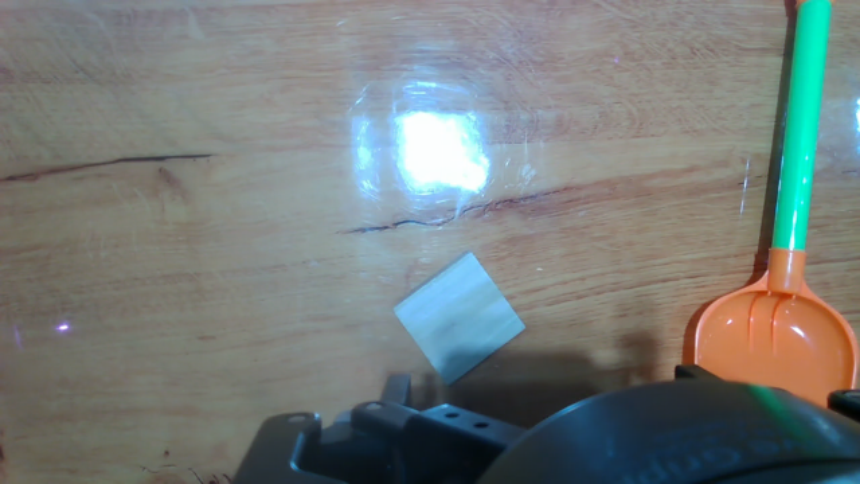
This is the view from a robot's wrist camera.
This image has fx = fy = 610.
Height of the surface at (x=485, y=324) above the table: 5.9 centimeters
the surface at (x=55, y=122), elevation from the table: 0.0 centimeters
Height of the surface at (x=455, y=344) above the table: 5.9 centimeters
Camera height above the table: 42.6 centimeters
